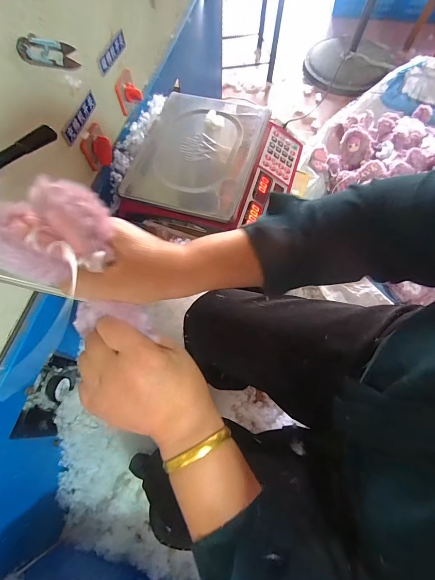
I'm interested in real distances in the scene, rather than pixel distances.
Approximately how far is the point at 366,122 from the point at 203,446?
4.230 ft

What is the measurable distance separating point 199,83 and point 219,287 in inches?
59.26

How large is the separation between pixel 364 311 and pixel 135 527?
72.2 centimetres

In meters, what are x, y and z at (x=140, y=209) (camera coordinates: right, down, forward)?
(-0.147, -0.154, 0.587)

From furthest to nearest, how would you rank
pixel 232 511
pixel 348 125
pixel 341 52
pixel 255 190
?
pixel 341 52 → pixel 348 125 → pixel 255 190 → pixel 232 511

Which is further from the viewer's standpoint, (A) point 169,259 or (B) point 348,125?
(B) point 348,125

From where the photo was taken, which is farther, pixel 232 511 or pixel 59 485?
pixel 59 485

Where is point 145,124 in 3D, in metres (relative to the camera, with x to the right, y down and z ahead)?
(-0.147, -0.336, 0.623)

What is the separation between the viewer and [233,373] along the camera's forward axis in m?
0.500

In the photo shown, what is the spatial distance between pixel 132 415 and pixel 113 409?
0.016 meters

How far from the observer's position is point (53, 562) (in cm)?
66.1

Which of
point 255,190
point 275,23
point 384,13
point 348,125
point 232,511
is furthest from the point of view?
point 384,13

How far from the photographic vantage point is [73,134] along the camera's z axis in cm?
48.2

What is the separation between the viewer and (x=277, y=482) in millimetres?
391

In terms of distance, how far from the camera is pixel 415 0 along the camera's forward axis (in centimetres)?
161.0

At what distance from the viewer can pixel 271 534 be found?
0.351 meters

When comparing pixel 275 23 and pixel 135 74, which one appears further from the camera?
pixel 275 23

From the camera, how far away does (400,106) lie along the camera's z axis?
141.4 cm

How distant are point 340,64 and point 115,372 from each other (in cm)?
178.8

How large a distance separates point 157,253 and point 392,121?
1300mm

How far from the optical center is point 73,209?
212mm

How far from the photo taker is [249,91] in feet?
4.774

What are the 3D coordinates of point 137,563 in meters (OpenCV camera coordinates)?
(-0.183, 0.625, 0.698)
